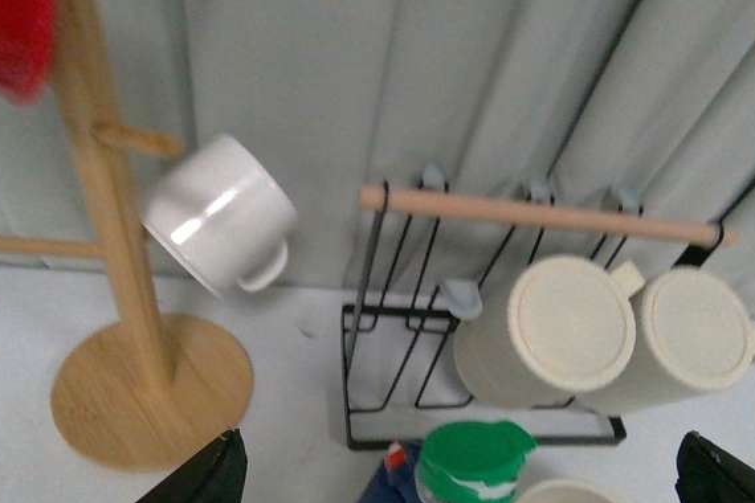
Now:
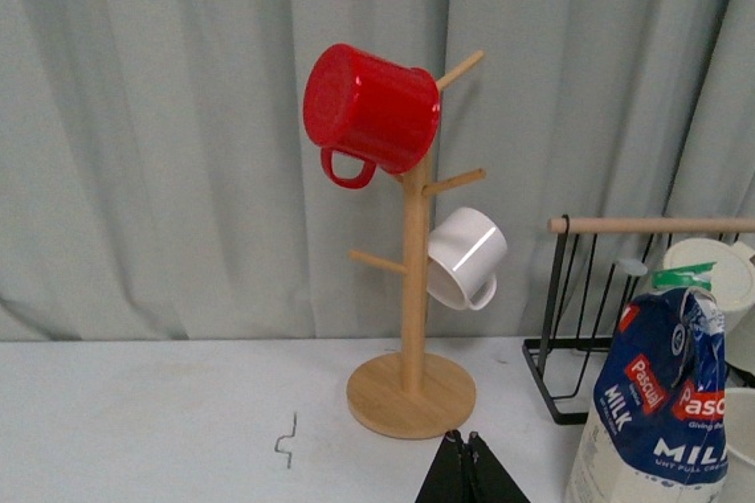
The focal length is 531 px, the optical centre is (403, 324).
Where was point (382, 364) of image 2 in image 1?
[123, 336]
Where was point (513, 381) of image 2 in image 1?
[311, 371]
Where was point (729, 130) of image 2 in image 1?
[664, 71]
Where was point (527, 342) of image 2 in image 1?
[346, 309]
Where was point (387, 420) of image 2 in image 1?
[99, 444]
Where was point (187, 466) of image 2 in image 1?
out of view
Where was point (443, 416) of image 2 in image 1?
[185, 438]
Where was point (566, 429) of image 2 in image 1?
[360, 458]
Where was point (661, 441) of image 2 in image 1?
out of view
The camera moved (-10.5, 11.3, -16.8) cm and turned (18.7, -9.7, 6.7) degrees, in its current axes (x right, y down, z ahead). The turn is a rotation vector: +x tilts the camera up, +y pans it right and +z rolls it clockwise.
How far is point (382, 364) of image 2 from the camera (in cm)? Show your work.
Match in image 1: (123, 336)
Lens distortion: small
Corrected for the turn = (123, 336) rotated by (-18.7, 9.7, -6.7) degrees = (228, 538)
Shift in y = 538 − 364 = 174 px
Pixels from centre = 538 − 324 = 214 px
Depth = (focal length × move down − pixels from centre × move ahead) ÷ shift = (531 × 11.3 − 214 × (-16.8)) ÷ 174 = (6000.3 − (-3595.2)) ÷ 174 = 9595.5 ÷ 174 = 55.1 cm
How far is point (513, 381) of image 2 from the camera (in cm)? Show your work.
Match in image 1: (311, 371)
Lens distortion: small
Corrected for the turn = (311, 371) rotated by (-18.7, 9.7, -6.7) degrees = (416, 562)
Shift in y = 562 − 381 = 181 px
Pixels from centre = 562 − 324 = 238 px
Depth = (focal length × move down − pixels from centre × move ahead) ÷ shift = (531 × 11.3 − 238 × (-16.8)) ÷ 181 = (6000.3 − (-3998.4)) ÷ 181 = 9998.7 ÷ 181 = 55.2 cm
